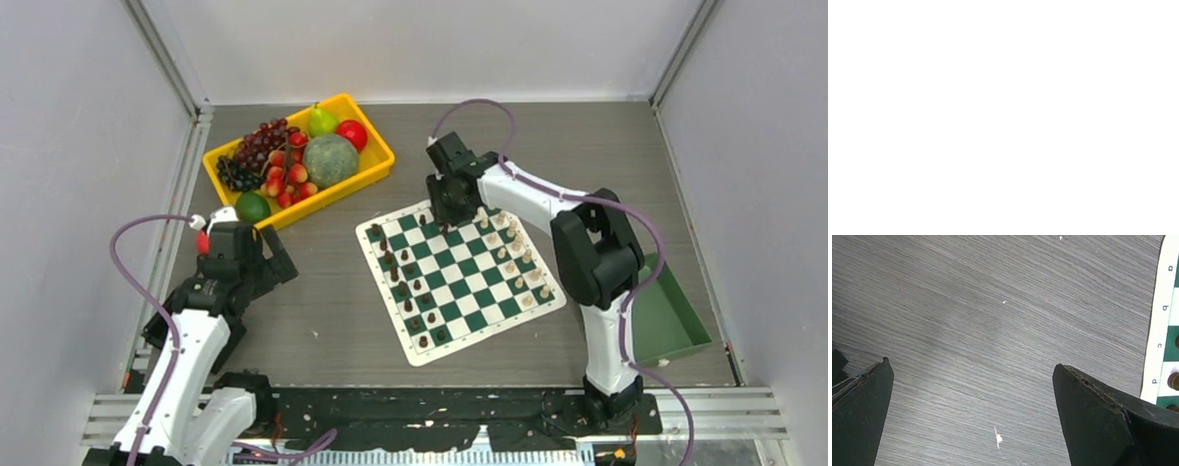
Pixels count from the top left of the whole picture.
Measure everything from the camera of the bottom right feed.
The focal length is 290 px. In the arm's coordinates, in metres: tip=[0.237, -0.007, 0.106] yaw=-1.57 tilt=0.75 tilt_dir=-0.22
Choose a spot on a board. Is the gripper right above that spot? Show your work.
Board: pixel (1164, 255)
Spot straight below the gripper: (953, 341)
Gap right in the picture: about 0.196 m
Gap up in the picture: about 0.076 m
Picture right, in the arm's axes = (cos(yaw), sin(yaw)) = (cos(-1.57), sin(-1.57)) = (0.001, -1.000)
Picture up, in the arm's axes = (-sin(yaw), cos(yaw)) = (1.000, 0.001)
Move = gap right * picture right + gap up * picture up = 0.196 * (0.001, -1.000) + 0.076 * (1.000, 0.001) = (0.076, -0.196) m
Goal = tip + move = (0.237, -0.007) + (0.076, -0.196) = (0.313, -0.203) m
Length of the move = sqrt(0.076^2 + (-0.196)^2) = 0.210 m
Lined up (within 0.02 m)? 0.210 >= 0.02, so no
